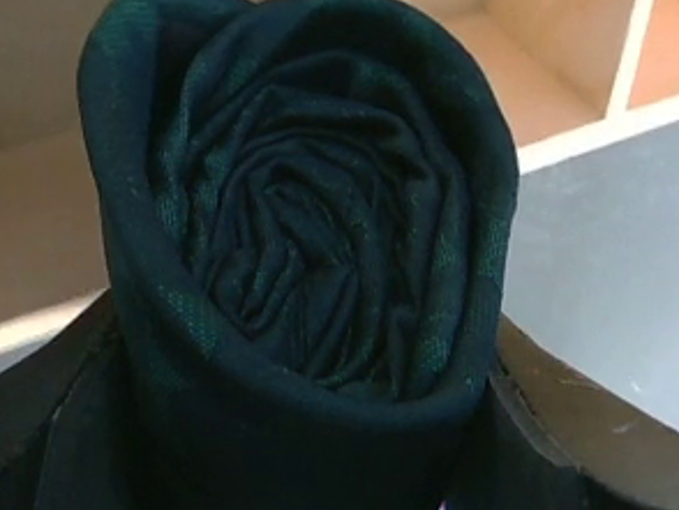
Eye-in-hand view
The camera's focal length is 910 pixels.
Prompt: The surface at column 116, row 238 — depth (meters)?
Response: approximately 0.102 meters

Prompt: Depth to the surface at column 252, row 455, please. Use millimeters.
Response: approximately 108 millimeters

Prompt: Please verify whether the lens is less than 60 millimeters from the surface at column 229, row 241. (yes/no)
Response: no

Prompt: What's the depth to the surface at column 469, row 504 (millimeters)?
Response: approximately 113 millimeters

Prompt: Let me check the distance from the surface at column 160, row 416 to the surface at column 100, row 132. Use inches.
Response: approximately 1.4 inches

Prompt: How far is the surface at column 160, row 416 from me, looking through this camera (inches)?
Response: approximately 4.3 inches

